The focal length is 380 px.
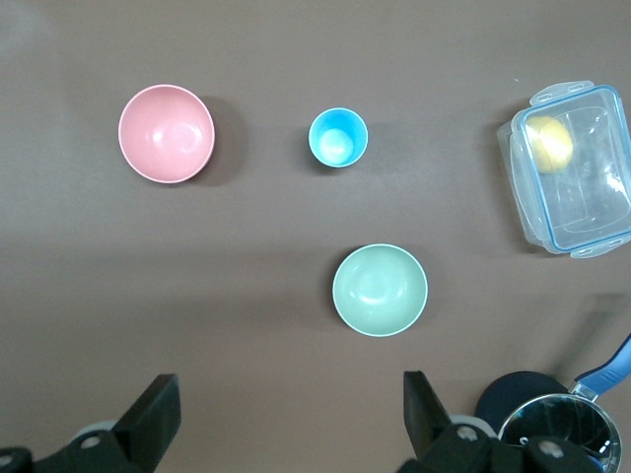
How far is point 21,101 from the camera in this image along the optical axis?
580mm

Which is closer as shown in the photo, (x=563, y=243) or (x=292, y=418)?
(x=563, y=243)

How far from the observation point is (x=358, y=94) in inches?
22.48

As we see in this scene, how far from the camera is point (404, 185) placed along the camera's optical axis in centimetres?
58.3

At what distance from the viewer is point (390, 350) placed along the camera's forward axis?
1.991ft

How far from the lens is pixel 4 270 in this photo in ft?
1.98

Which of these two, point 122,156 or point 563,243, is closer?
point 563,243

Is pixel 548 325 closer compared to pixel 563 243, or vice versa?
pixel 563 243

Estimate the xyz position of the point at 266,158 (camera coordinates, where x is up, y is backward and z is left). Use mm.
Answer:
(122, -582, 78)

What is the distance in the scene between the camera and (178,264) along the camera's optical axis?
23.54 inches

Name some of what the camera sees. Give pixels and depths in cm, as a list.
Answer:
- green bowl (380,292): 59.3 cm

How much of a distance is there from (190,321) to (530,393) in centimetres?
52.0

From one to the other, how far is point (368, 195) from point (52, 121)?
49.9 cm

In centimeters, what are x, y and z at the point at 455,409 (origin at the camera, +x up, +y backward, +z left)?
(-27.7, -61.2, -22.3)

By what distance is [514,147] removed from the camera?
0.53m

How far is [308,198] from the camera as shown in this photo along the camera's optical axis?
58.7cm

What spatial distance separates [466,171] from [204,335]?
1.582 feet

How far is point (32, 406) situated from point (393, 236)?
65.0 cm
